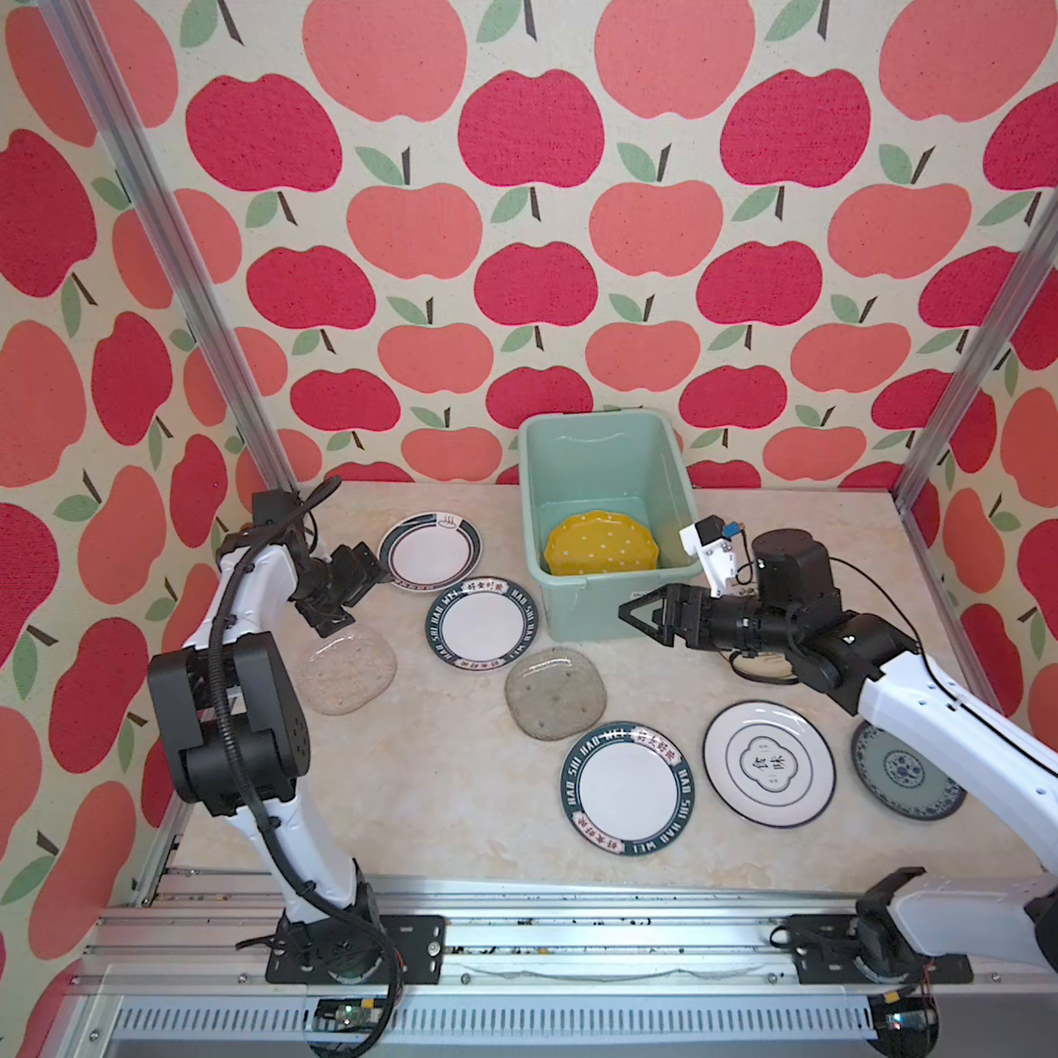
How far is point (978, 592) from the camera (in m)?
1.052
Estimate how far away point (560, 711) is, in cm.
95.2
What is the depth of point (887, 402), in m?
1.121
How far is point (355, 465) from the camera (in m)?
1.227
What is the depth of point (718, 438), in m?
1.189
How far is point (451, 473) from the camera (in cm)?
124.8
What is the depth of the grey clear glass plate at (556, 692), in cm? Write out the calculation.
Edges: (506, 692), (606, 692)
Physical span ≈ 14.9 cm
Span in pixels = 606 - 506 = 100 px
Focal length ≈ 650 px
Distance = focal length * physical span / span in pixels = 650 * 14.9 / 100 = 96.8 cm
